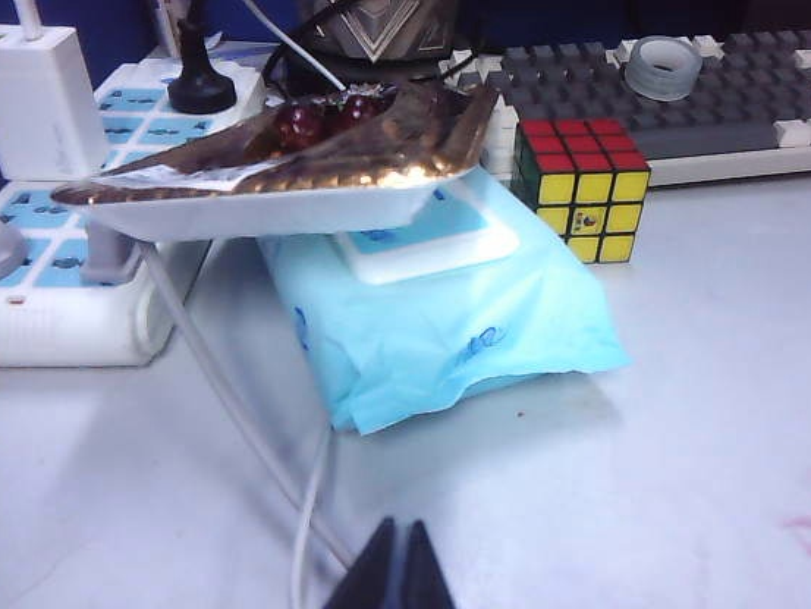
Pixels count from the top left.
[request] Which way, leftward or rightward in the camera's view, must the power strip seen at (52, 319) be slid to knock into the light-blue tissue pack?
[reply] rightward
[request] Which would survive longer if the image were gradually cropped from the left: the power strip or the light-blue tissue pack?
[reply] the light-blue tissue pack
